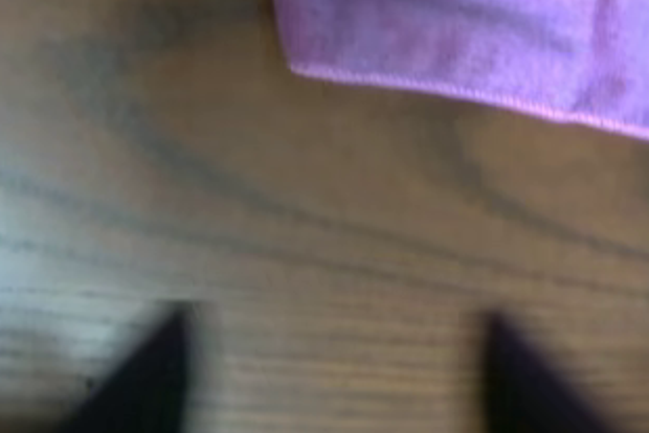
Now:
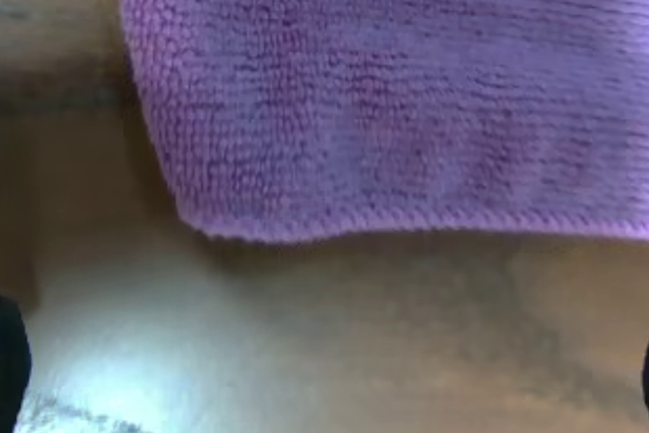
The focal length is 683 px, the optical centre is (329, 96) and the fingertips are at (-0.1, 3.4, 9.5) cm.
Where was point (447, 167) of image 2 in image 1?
[422, 56]
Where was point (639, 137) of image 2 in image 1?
[525, 53]
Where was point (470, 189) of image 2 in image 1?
[434, 69]
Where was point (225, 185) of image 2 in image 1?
[315, 49]
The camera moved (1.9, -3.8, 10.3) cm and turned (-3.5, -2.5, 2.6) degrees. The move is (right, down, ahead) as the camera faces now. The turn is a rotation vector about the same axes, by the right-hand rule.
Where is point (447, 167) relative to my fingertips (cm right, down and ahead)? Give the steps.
Match in image 1: (422, 56)
Lens distortion: small
Corrected for the turn = (422, 56) rotated by (3.5, 2.5, -2.6) degrees = (450, 9)
Shift in y = 9 - 167 = -158 px
Pixels from centre = 9 - 96 = -87 px
Depth = (focal length · move down - pixels from centre · move ahead) / shift = (683 · (-3.8) - (-87) · 10.3) / (-158) = (-2595.4 - (-896.1)) / (-158) = -1699.3 / (-158) = 10.8 cm
Right of the camera = (x - centre x) · depth / focal length = (447 - 329) · 10.8 / 683 = 1.9 cm
Down from the camera = (y - centre y) · depth / focal length = (167 - 96) · 10.8 / 683 = 1.1 cm
From the fingertips = (right, down, depth) - fingertips = (1.9, 1.1, 10.8) - (-0.1, 3.4, 9.5) = (2.0, -2.3, 1.3) cm
Between the fingers? no
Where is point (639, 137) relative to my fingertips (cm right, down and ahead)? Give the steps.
Match in image 1: (525, 53)
Lens distortion: small
Corrected for the turn = (525, 53) rotated by (3.5, 2.5, -2.6) degrees = (556, 0)
Shift in y = 0 - 137 = -137 px
Pixels from centre = 0 - 96 = -96 px
Depth = (focal length · move down - pixels from centre · move ahead) / shift = (683 · (-3.8) - (-96) · 10.3) / (-137) = (-2595.4 - (-988.8)) / (-137) = -1606.6 / (-137) = 11.7 cm
Right of the camera = (x - centre x) · depth / focal length = (639 - 329) · 11.7 / 683 = 5.3 cm
Down from the camera = (y - centre y) · depth / focal length = (137 - 96) · 11.7 / 683 = 0.7 cm
From the fingertips = (right, down, depth) - fingertips = (5.3, 0.7, 11.7) - (-0.1, 3.4, 9.5) = (5.4, -2.7, 2.2) cm
Between the fingers? no
